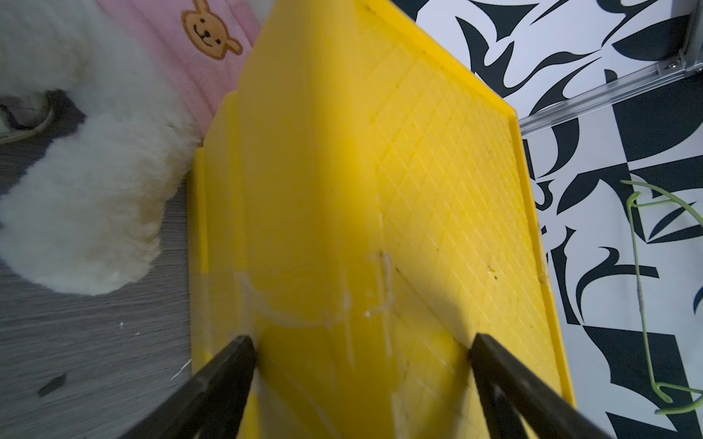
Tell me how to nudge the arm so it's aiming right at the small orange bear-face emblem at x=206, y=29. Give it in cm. Correction is 11.0 centimetres left and 11.8 centimetres up.
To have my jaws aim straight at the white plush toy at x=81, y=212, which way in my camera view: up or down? Go up to aim at the white plush toy at x=81, y=212.
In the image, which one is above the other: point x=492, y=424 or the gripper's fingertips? In the image, the gripper's fingertips are above point x=492, y=424.
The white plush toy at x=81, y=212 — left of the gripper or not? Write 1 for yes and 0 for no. 1
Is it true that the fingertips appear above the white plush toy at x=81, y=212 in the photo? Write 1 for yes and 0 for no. 0.
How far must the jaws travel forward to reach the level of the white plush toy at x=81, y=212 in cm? Estimated 5.7 centimetres.
